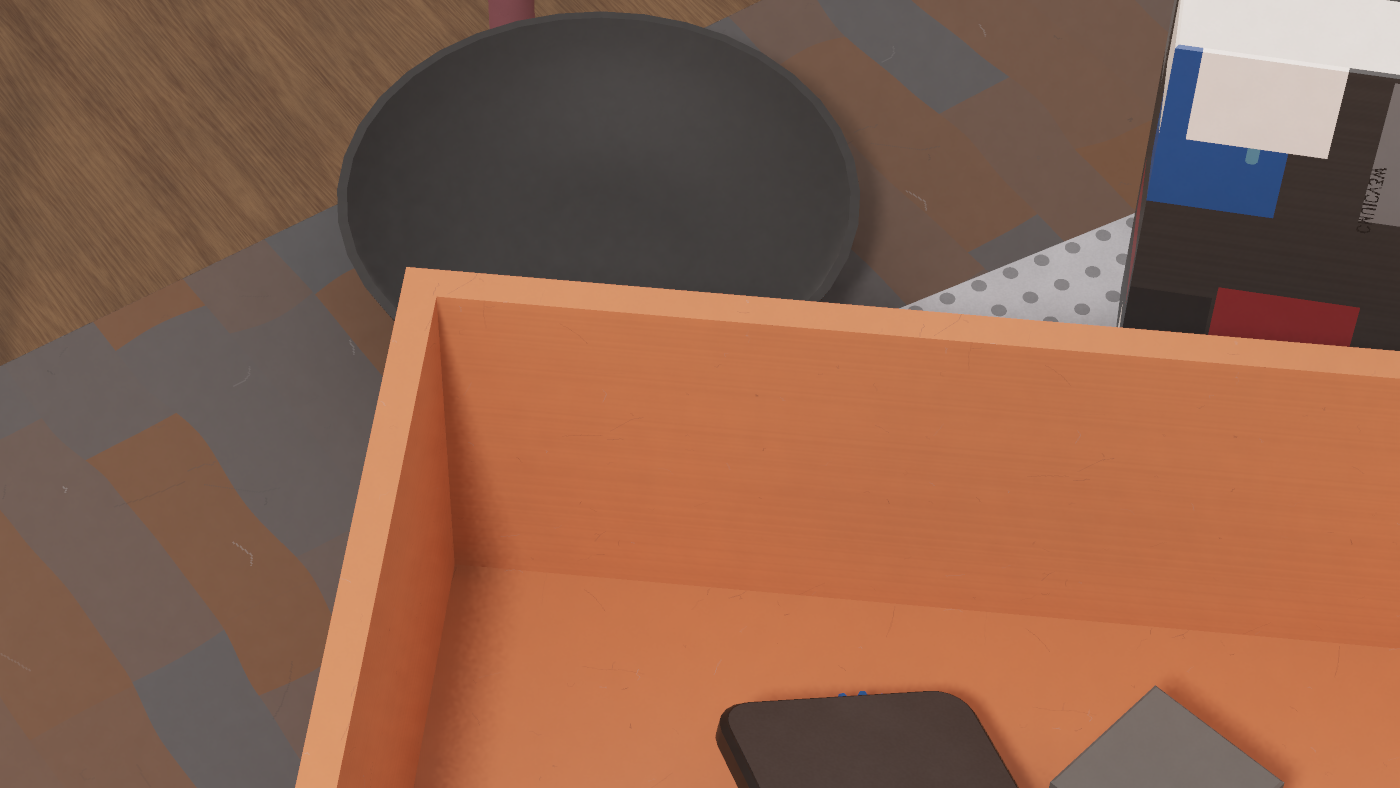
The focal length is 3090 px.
**the bowl at [601, 164] further than 0.5m from cam
(Y/N)**
Y.

**Of pixel [916, 710] and pixel [218, 53], which one is farther from the camera?**
Pixel [218, 53] is the farther one.

**How far does pixel [1171, 773] lie from the point of view of this shot? Answer in meters. Roughly is fine.**
Roughly 0.81m from the viewpoint.

**Which is the far one, pixel [909, 240] or pixel [709, 748]?**
I think pixel [909, 240].

**What distance is pixel [1343, 758] from the camera at? Answer in meters. Roughly is fine.**
0.86m from the camera.

**Tell me the distance from the viewpoint to pixel [586, 711]. Answer in meters. Roughly is fine.**
I'd estimate 0.87m.

